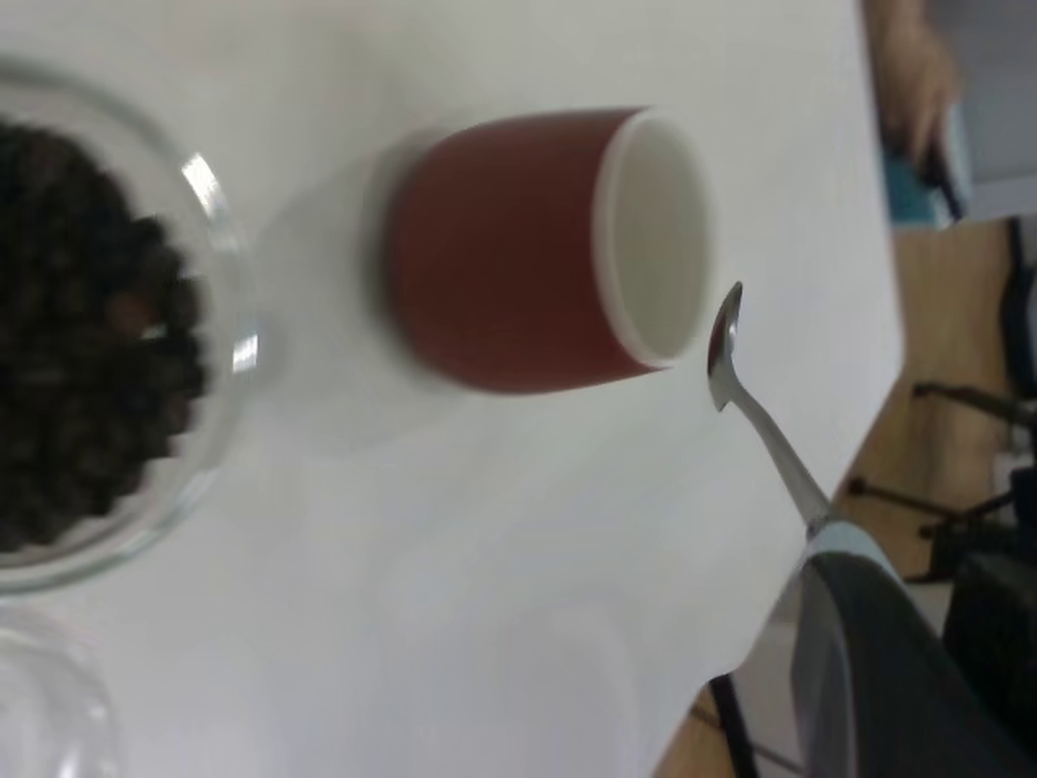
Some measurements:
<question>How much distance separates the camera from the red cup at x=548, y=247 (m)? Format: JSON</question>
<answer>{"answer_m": 0.292}</answer>
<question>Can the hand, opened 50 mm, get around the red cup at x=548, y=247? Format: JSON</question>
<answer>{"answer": false}</answer>
